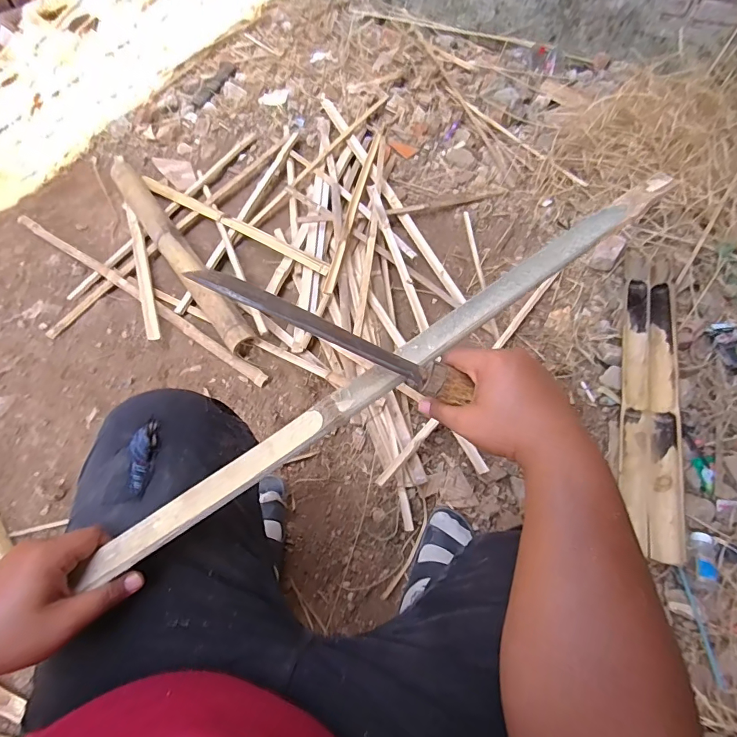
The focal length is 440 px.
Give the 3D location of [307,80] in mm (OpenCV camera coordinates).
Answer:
(-213, -995, 1559)

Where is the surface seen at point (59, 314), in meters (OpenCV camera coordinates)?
(-0.755, -0.130, 1.070)

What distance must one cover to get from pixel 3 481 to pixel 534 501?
101.3 centimetres

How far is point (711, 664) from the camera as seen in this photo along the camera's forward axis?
0.677 metres

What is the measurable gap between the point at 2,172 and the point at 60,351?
85.3 centimetres

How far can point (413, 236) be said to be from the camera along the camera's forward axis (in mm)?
1205

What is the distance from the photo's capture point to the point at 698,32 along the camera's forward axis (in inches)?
58.77

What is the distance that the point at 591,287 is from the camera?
1.119 meters

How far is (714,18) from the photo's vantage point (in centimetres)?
146.1

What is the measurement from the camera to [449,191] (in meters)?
1.317

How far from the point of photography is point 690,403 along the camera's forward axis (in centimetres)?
91.5

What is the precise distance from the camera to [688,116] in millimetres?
1227

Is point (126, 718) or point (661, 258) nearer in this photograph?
point (126, 718)

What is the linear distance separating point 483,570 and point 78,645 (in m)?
0.377

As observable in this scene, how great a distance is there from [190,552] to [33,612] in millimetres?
123

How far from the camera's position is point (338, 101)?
1501mm

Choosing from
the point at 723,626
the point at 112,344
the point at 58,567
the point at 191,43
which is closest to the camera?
the point at 58,567

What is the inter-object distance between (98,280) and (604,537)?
4.054 ft

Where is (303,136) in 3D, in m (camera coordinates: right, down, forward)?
(-0.213, -0.752, 1.451)

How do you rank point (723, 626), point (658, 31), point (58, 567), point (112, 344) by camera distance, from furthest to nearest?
point (658, 31) → point (112, 344) → point (723, 626) → point (58, 567)

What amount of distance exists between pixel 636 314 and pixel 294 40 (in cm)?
157.9

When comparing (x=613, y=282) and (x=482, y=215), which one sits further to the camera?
(x=482, y=215)
